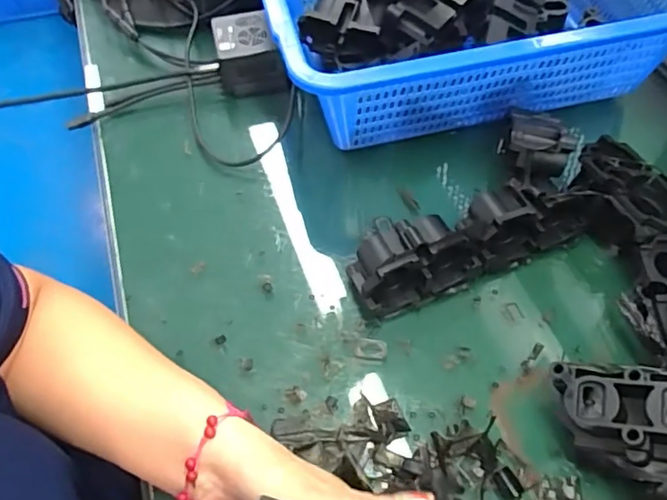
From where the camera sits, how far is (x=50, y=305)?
37.2 cm

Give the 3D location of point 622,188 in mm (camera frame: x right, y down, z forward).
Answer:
(234, -50, 448)

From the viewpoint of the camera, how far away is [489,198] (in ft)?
1.511

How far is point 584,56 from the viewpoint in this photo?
0.489 metres

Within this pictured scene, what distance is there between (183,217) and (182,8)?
1.120 ft

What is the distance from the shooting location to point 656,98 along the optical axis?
66.3 cm

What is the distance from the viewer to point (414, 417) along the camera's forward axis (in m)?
0.399

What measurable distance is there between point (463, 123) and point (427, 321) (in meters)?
0.215

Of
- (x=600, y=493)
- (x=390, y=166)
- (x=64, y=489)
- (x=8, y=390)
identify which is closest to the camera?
(x=64, y=489)

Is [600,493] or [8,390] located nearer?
[8,390]

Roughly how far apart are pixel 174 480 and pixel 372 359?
0.173m

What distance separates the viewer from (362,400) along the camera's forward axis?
1.334ft

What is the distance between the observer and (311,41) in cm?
56.7

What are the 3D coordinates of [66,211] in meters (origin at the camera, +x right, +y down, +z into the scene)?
(-0.823, -0.118, 1.707)

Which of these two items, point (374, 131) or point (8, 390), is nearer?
point (8, 390)

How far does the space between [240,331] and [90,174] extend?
147.7cm

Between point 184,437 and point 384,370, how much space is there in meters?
0.170

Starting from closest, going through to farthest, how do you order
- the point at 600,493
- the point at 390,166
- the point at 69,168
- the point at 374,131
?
the point at 600,493 → the point at 374,131 → the point at 390,166 → the point at 69,168

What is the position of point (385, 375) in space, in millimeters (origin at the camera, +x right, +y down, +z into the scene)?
(40, 95, 420)

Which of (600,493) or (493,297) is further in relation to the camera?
(493,297)

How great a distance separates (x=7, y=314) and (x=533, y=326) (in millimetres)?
372

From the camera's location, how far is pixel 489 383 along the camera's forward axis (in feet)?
1.355

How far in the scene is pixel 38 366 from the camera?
0.338 meters
